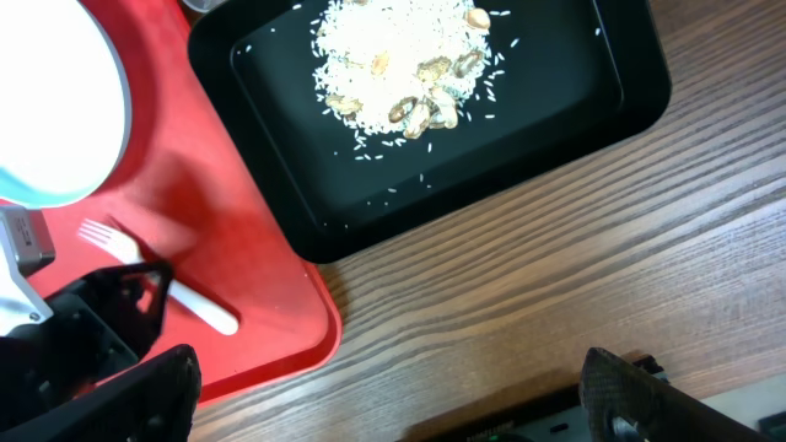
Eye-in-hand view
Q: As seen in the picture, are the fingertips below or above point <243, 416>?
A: above
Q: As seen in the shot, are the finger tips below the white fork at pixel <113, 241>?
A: yes
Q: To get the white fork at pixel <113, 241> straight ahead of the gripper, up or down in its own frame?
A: down
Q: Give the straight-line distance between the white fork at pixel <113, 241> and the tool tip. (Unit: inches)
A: 13.8
